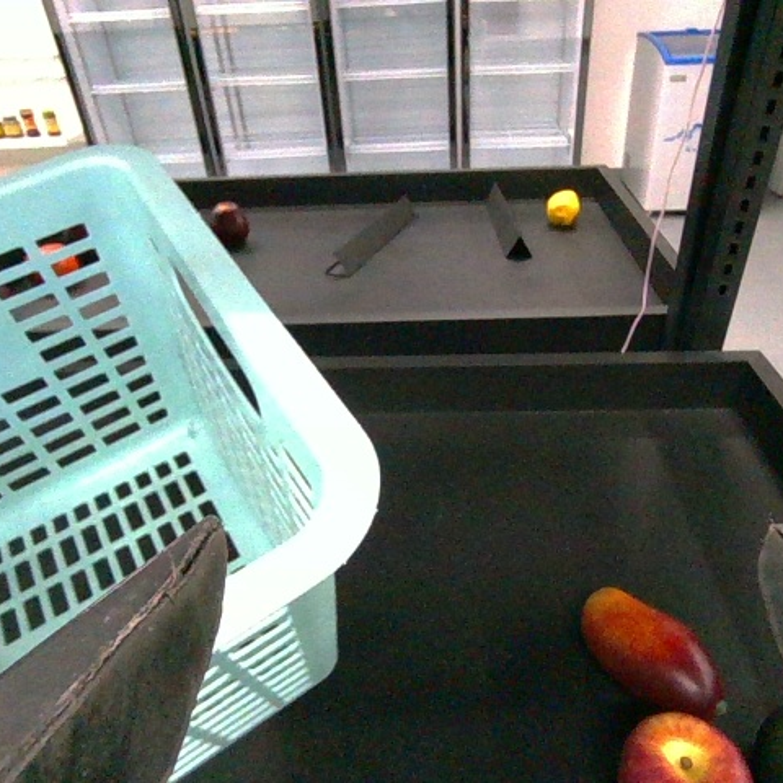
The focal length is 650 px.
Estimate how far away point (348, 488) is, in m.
0.198
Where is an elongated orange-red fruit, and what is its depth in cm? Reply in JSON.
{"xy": [651, 651], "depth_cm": 47.4}
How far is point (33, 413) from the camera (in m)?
0.406
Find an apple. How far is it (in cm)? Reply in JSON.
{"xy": [672, 749], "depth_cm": 40.1}
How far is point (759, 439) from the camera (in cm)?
75.1
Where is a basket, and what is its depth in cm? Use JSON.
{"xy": [85, 423], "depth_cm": 41.0}
